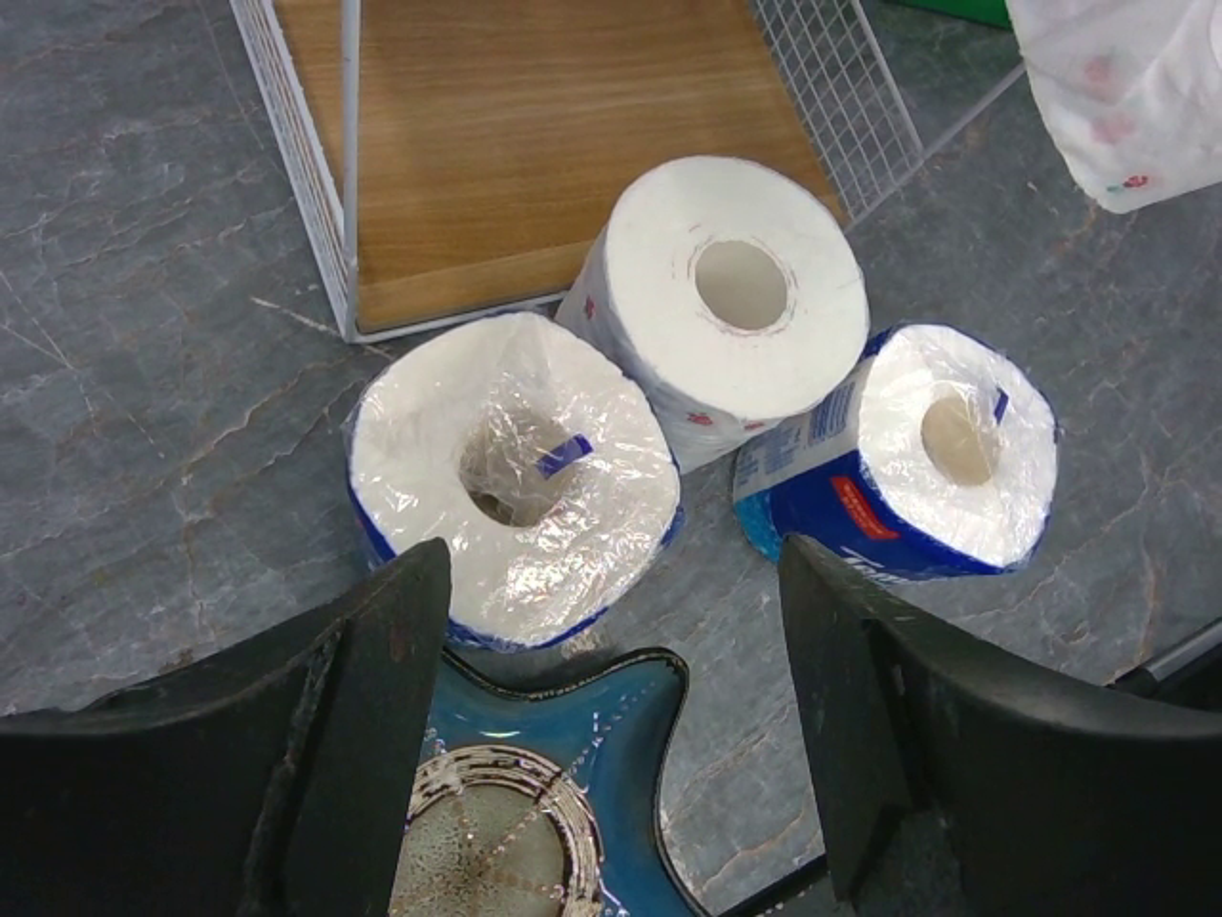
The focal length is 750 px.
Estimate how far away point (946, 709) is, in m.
0.07
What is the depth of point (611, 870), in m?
0.32
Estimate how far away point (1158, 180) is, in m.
0.22
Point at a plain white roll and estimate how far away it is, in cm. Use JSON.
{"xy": [718, 287], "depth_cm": 29.0}
